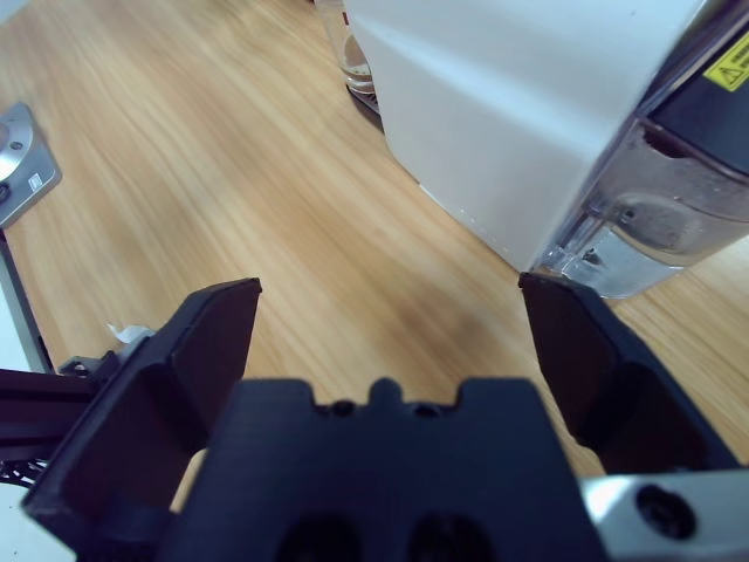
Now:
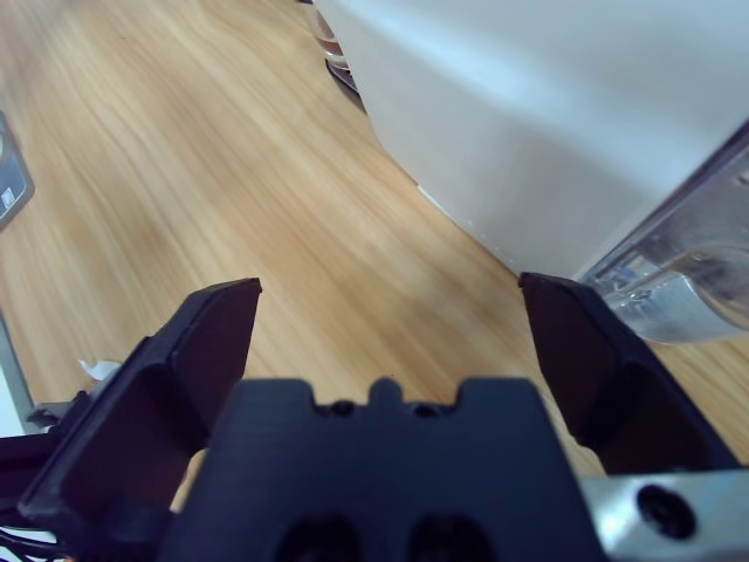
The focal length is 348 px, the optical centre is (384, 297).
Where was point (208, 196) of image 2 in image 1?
[238, 188]
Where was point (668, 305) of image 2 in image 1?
[613, 258]
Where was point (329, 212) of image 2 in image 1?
[345, 204]
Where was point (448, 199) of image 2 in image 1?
[447, 194]
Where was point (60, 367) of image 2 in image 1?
[84, 334]
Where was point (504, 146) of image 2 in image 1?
[498, 141]
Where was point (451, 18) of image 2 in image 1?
[468, 54]
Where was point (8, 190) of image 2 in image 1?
[36, 175]
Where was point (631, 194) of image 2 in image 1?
[578, 165]
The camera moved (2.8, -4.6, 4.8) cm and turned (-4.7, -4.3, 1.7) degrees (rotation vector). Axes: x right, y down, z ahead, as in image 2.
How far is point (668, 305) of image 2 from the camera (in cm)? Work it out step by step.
Match in image 1: (613, 258)
Lens distortion: small
Corrected for the turn = (613, 258) rotated by (4.7, 4.3, -1.7) degrees = (654, 218)
Parallax in y = 218 - 305 = -87 px
Pixels from centre = 218 - 297 = -79 px
Depth = (focal length * move down - pixels from centre * move ahead) / parallax = (348 * (-4.6) - (-79) * 4.8) / (-87) = (-1600.8 - (-379.2)) / (-87) = -1221.6 / (-87) = 14.0 cm
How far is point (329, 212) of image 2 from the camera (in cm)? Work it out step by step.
Match in image 1: (345, 204)
Lens distortion: small
Corrected for the turn = (345, 204) rotated by (4.7, 4.3, -1.7) degrees = (367, 174)
Parallax in x = 367 - 329 = 38 px
Pixels from centre = 367 - 384 = -17 px
Depth = (focal length * move right - pixels from centre * move ahead) / parallax = (348 * 2.8 - (-17) * 4.8) / 38 = (974.4 - (-81.6)) / 38 = 1056 / 38 = 27.8 cm
